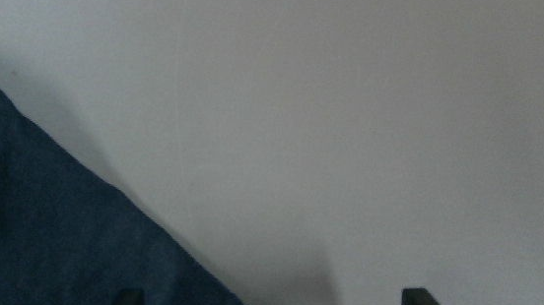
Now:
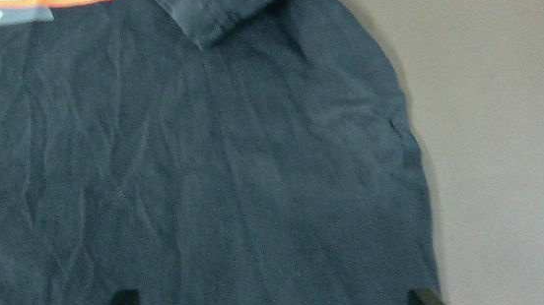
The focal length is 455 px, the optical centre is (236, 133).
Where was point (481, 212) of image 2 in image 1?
out of view
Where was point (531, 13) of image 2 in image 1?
out of view
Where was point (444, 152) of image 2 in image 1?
out of view
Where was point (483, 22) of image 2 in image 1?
out of view
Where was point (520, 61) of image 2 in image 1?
out of view
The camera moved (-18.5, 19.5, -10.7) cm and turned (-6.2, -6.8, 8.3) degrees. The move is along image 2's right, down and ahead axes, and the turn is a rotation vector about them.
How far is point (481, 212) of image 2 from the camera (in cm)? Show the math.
Match in image 1: out of view, so can't triangulate
Estimated depth ≈ 22.4 cm
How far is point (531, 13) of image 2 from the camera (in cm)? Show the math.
Match in image 1: out of view, so can't triangulate
Estimated depth ≈ 25.8 cm
